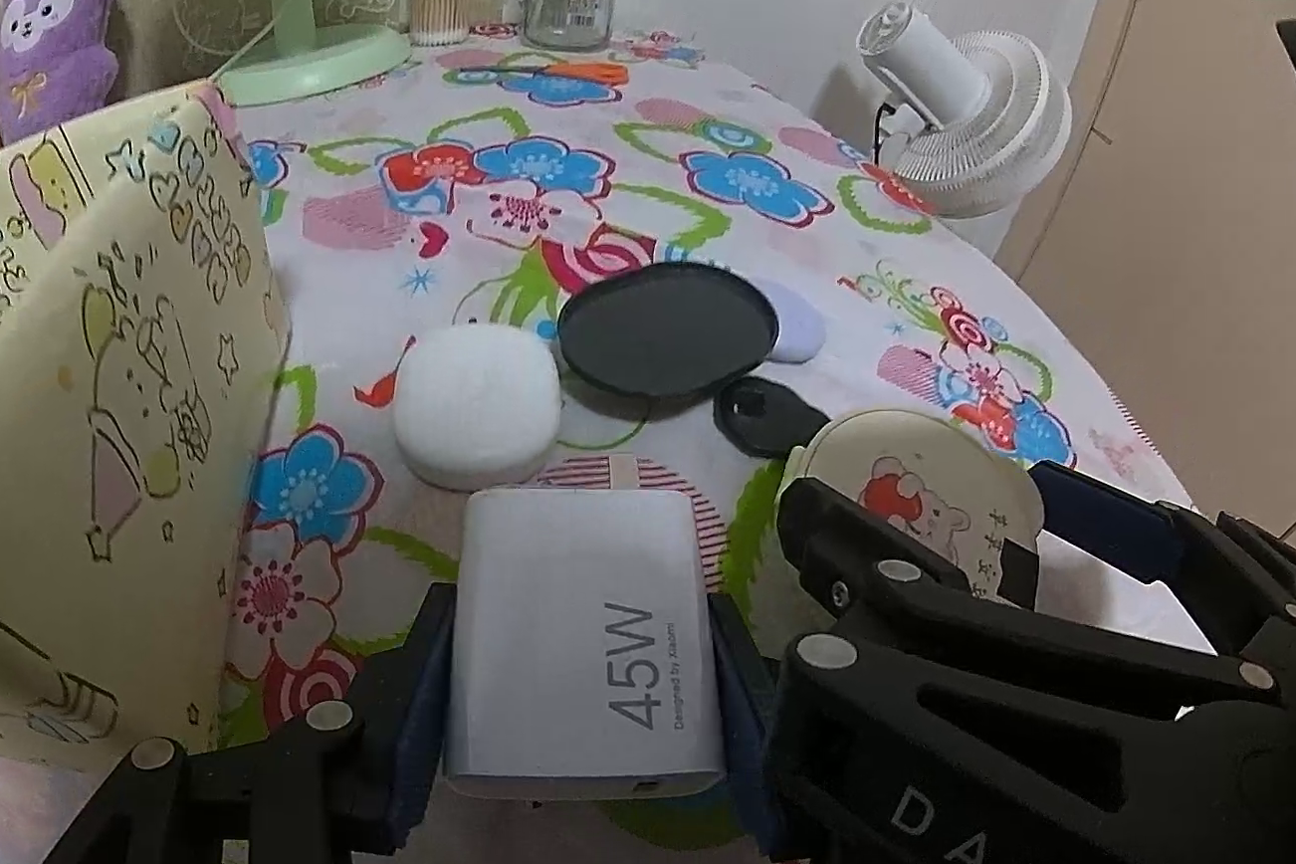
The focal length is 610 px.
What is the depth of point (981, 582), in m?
0.12
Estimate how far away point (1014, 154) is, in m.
0.49
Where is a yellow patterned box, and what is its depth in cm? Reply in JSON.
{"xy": [85, 280], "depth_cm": 7.5}
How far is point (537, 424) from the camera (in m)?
0.16
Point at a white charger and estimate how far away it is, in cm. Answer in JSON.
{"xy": [582, 644], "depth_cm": 9.7}
